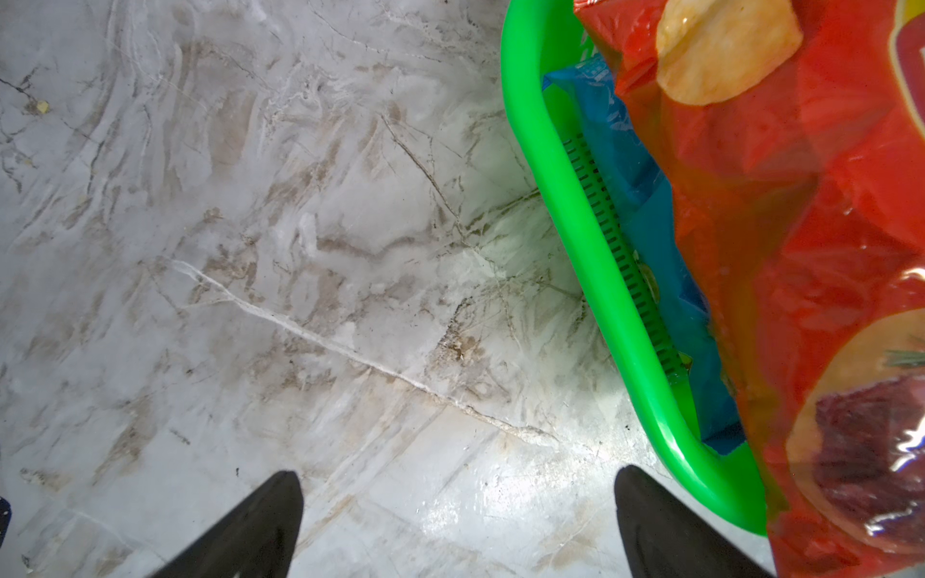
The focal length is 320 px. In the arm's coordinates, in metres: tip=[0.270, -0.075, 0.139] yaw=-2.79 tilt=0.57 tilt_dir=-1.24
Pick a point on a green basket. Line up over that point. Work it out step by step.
Green basket: pixel (544, 39)
Where the gripper would land: (455, 394)
Offset right in the picture ~ 0.041 m
Offset up in the picture ~ 0.166 m
Picture right, in the arm's axes = (cos(yaw), sin(yaw)) = (cos(-2.79), sin(-2.79)) = (-0.939, -0.344)
Picture up, in the arm's axes = (-sin(yaw), cos(yaw)) = (0.344, -0.939)
Move = offset right * picture right + offset up * picture up = 0.041 * (-0.939, -0.344) + 0.166 * (0.344, -0.939) = (0.019, -0.170) m
Target = tip + move = (0.270, -0.075) + (0.019, -0.170) = (0.289, -0.245) m
Distance to move = sqrt(0.019**2 + (-0.170)**2) = 0.171 m
Lined up to begin with (within 0.02 m)? 0.171 >= 0.02, so no
